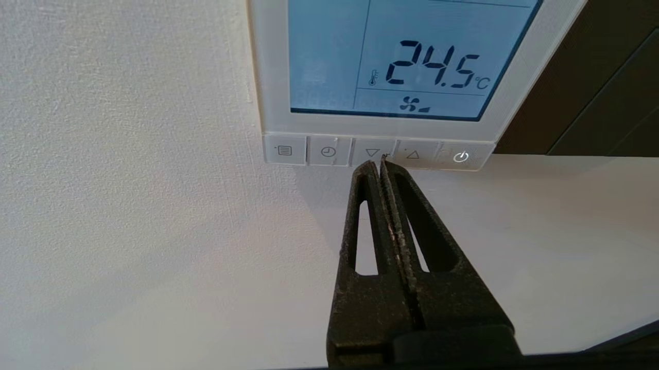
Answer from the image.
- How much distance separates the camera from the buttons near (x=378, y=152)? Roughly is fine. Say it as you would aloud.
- Twelve centimetres
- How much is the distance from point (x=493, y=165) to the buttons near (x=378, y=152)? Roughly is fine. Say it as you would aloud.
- Seven centimetres
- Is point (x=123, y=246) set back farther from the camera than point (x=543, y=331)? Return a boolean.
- False
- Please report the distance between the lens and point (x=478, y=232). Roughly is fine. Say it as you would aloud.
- Twenty centimetres
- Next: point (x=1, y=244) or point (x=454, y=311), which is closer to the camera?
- Point (x=454, y=311)
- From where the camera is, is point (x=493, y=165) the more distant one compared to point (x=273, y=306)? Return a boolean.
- False
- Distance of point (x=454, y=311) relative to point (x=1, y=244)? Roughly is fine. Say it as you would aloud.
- Twenty-three centimetres
